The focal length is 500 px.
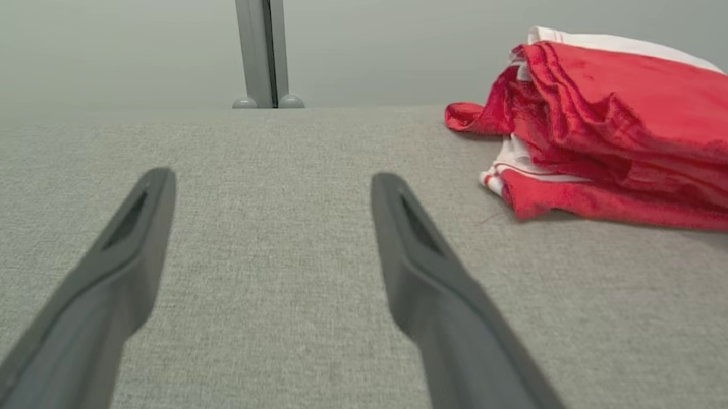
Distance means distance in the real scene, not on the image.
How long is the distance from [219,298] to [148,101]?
57.6cm

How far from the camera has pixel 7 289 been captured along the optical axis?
23.9 cm

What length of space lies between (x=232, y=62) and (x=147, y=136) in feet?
1.095

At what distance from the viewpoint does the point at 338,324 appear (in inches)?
9.36

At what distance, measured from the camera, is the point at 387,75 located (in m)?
0.708

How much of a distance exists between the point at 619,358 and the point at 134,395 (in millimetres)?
205

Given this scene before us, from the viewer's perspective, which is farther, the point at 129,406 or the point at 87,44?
the point at 87,44

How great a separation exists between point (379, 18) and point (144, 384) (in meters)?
0.569

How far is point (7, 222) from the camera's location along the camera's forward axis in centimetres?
28.3

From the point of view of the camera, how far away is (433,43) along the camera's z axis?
0.682 m

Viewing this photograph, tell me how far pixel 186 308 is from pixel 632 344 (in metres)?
0.202

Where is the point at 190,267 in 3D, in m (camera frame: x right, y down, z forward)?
(-0.093, 0.034, 0.259)

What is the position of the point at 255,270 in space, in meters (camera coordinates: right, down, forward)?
(-0.058, 0.034, 0.260)

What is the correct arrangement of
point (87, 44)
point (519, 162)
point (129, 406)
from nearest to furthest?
point (129, 406), point (519, 162), point (87, 44)

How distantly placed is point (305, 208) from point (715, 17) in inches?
25.53

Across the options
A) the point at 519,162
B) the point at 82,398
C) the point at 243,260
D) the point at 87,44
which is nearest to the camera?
the point at 82,398

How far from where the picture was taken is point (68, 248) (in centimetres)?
26.5

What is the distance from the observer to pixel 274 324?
23.5 centimetres

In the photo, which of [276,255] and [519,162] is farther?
[519,162]

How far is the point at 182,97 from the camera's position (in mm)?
713

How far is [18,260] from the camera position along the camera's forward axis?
256 mm

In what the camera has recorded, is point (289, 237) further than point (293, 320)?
Yes

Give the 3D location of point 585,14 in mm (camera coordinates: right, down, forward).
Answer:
(282, -245, 667)
